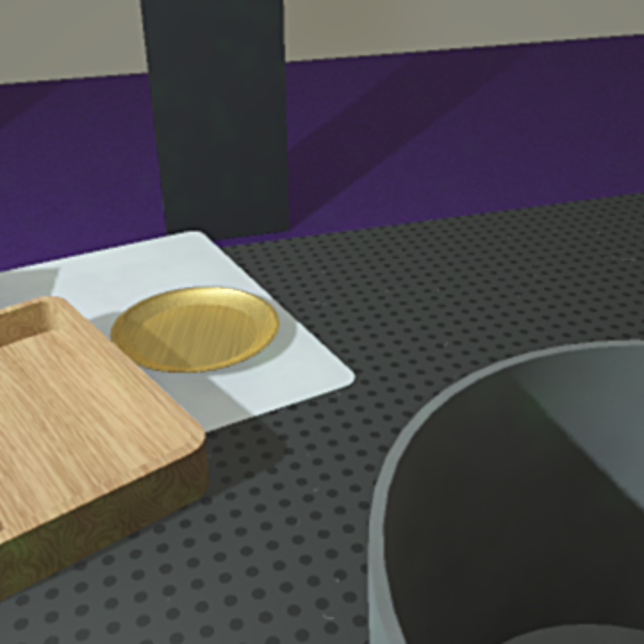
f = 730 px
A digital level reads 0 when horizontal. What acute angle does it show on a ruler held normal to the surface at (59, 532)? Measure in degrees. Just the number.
0
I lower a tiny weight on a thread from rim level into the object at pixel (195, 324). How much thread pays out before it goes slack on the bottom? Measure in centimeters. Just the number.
0.9
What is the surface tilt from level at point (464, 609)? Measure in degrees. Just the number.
78
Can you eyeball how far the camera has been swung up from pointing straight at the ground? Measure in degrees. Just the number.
60
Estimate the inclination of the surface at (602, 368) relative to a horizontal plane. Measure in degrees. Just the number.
89
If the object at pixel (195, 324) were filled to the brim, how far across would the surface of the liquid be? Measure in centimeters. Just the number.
14.0
